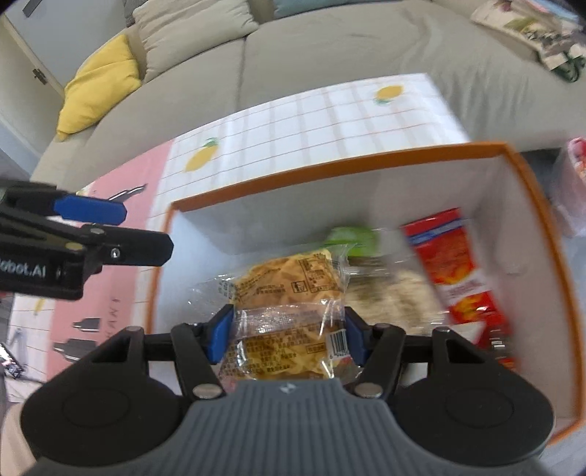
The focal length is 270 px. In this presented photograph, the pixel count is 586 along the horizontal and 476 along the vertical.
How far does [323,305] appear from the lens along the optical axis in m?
0.125

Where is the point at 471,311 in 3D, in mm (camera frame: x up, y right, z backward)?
(-56, 163, -200)

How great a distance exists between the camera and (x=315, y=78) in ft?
1.504

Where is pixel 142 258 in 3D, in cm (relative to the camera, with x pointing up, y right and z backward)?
(-0.6, -8.0, -13.7)

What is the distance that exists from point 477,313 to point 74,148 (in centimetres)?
126.0

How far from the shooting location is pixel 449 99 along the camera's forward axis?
0.440m

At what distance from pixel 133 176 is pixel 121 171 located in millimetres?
77

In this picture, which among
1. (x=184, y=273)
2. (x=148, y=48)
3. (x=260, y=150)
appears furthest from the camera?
(x=148, y=48)

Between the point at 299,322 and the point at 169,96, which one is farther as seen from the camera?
the point at 169,96

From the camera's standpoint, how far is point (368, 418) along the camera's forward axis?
4.7 cm

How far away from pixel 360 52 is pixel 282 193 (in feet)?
1.511

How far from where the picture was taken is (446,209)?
0.234 meters

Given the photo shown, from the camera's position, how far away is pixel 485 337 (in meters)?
0.177

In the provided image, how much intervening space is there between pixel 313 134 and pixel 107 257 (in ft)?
1.108

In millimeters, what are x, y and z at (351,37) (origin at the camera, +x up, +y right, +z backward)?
(488, 146, -487)

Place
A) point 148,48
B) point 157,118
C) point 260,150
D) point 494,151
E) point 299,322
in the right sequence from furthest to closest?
point 148,48 → point 157,118 → point 260,150 → point 494,151 → point 299,322

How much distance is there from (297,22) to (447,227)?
2.514 ft

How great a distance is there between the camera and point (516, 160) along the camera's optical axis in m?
0.146

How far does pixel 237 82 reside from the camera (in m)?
0.575

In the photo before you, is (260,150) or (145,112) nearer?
(260,150)

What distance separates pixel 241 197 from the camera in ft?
0.721

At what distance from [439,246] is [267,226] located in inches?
6.59

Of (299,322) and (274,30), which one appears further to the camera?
(274,30)
